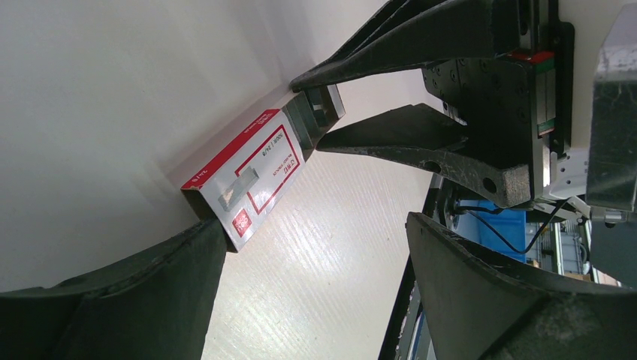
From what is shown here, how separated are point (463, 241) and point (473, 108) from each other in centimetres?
7.7

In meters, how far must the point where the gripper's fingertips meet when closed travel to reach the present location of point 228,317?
0.066

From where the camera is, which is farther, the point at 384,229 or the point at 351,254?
the point at 384,229

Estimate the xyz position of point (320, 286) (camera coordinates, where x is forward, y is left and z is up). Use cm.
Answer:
(22.8, 0.1, -7.3)

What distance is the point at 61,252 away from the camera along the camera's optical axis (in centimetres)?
10.1

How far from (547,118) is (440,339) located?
0.090 meters

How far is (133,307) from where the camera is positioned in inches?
2.93

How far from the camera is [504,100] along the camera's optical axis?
12.9 centimetres

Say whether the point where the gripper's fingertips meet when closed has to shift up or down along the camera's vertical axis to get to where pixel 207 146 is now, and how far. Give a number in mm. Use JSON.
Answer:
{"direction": "up", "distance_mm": 34}

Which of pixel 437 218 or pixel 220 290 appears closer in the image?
pixel 220 290

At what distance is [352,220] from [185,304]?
182mm

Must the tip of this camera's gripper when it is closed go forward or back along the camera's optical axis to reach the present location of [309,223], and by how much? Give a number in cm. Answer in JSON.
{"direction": "forward", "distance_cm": 6.8}

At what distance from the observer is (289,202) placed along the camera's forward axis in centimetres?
19.8

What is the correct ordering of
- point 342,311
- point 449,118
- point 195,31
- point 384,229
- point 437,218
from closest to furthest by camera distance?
1. point 195,31
2. point 449,118
3. point 342,311
4. point 384,229
5. point 437,218

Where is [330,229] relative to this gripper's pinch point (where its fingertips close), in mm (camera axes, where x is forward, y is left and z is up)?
(91, -9, -17)

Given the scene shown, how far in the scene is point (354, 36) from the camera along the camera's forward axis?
7.26 inches

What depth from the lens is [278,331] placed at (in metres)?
0.189

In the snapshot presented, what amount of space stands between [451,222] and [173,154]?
51.6cm

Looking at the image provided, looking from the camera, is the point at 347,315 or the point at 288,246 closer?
the point at 288,246

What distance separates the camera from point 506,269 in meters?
0.081

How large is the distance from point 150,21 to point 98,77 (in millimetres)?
32

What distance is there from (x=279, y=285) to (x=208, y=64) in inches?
4.96

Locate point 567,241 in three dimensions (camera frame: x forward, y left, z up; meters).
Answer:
(3.708, -2.848, -0.682)

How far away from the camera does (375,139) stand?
18.4cm

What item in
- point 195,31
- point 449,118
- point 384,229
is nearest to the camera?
point 195,31

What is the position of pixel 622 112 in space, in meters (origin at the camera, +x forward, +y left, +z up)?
(0.068, -0.064, 0.015)

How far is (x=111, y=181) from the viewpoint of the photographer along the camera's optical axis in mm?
113
